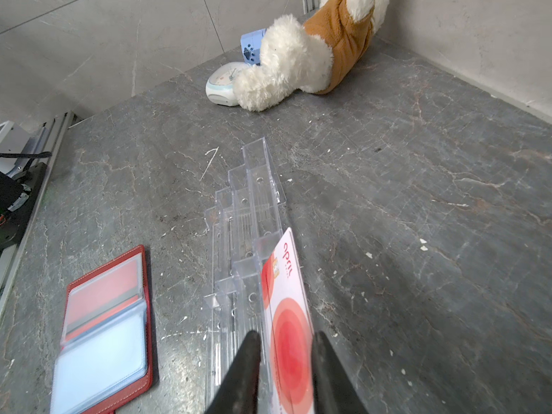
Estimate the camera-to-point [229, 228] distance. ~30.5 cm
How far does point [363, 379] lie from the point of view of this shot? ~18.8 cm
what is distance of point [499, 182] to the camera ~24.2 cm
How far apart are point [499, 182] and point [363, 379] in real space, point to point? ~23.2 cm
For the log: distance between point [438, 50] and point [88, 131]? ~73.6 cm
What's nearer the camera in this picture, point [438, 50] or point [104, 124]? point [438, 50]
